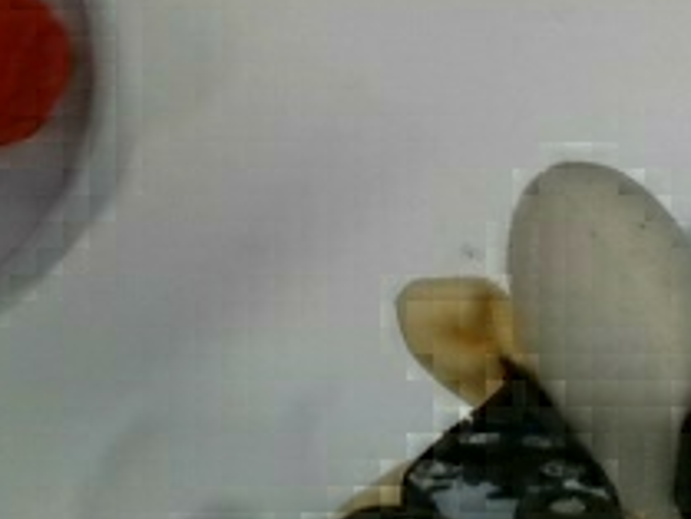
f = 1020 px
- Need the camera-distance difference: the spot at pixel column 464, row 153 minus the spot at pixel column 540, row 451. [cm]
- about 31.1 cm
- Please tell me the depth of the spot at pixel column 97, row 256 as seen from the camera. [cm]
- about 46.1 cm
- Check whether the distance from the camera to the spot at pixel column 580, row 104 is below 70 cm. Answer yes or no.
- yes
